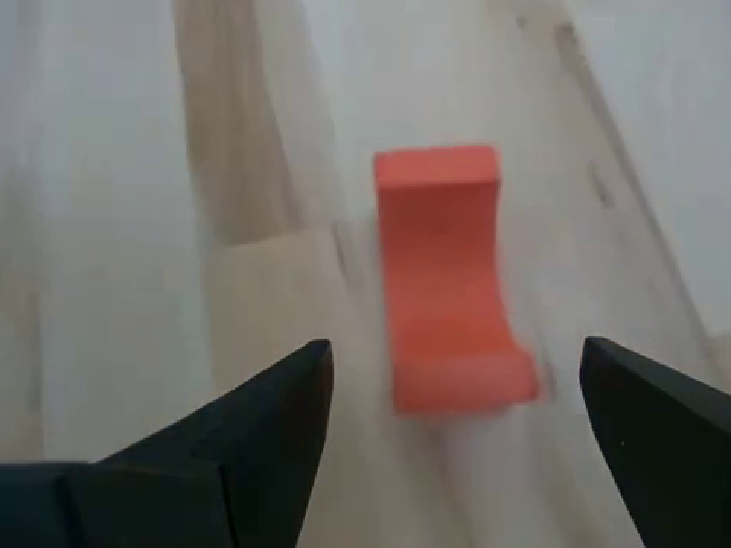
- lateral correction for the red arch-shaped block located at 442,274: Left 0.3 centimeters.
- estimated depth of the red arch-shaped block located at 442,274: 11.9 centimeters.
